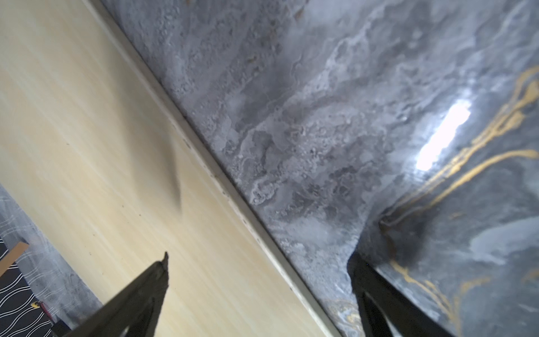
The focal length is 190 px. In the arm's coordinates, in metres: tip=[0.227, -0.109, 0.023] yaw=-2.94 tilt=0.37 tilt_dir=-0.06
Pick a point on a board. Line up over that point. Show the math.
Board: pixel (111, 173)
Spot straight below the gripper: (273, 245)
Error right in the image: about -0.130 m
Error up in the image: about 0.023 m
Image right, in the arm's axes = (cos(yaw), sin(yaw)) = (cos(-2.94), sin(-2.94)) = (-0.980, -0.200)
Image up, in the arm's axes = (-sin(yaw), cos(yaw)) = (0.200, -0.980)
Move = error right * image right + error up * image up = -0.130 * (-0.980, -0.200) + 0.023 * (0.200, -0.980) = (0.132, 0.003) m
Goal = tip + move = (0.227, -0.109) + (0.132, 0.003) = (0.359, -0.106) m
Length of the move = sqrt(0.132^2 + 0.003^2) = 0.132 m
Lined up already (within 0.02 m)? 0.132 >= 0.02, so no
